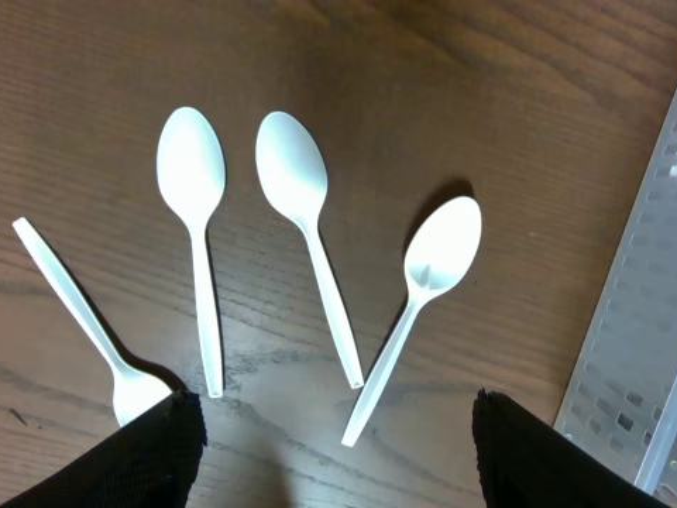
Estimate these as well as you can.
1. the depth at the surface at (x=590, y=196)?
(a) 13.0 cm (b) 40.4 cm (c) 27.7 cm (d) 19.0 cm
c
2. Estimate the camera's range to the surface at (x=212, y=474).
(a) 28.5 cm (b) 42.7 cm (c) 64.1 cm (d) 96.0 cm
a
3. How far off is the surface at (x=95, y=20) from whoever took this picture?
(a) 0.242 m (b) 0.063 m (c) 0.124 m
a
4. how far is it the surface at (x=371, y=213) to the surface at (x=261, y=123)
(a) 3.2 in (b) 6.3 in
a
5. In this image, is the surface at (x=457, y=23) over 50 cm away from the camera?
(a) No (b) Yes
a
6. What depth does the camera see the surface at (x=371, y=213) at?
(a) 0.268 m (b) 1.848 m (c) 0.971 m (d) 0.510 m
a
